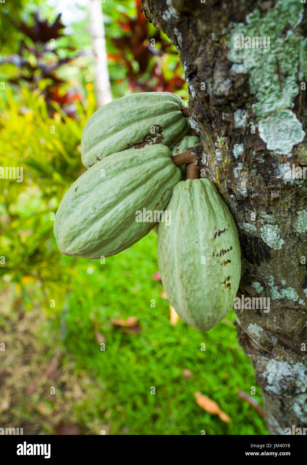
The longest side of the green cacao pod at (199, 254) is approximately 188 mm.
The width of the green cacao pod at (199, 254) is 101 mm.
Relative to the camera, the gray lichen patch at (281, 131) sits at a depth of 481 mm.
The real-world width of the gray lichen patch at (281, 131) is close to 49 mm.
